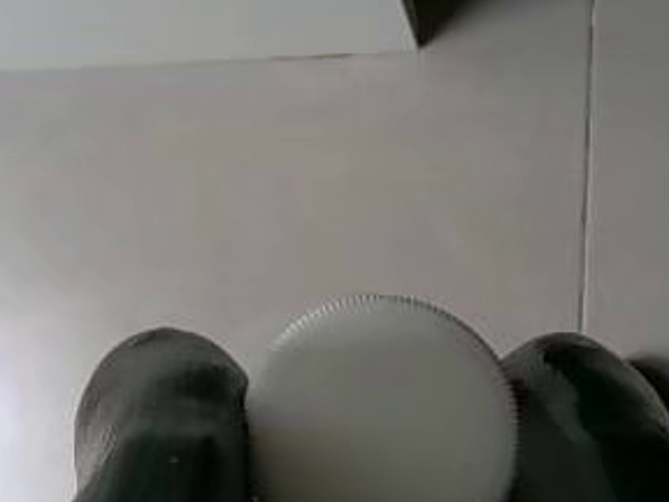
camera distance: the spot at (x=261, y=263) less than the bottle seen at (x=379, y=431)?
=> Nope
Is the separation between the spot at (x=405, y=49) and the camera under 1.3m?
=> Yep
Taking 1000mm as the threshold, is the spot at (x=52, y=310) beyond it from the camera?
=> Nope
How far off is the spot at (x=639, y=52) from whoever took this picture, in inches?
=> The camera is 23.6in from the spot at (x=639, y=52).
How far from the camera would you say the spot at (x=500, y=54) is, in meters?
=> 0.610m or so.
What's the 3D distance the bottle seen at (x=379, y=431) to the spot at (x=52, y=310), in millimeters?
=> Roughly 631mm in a straight line.
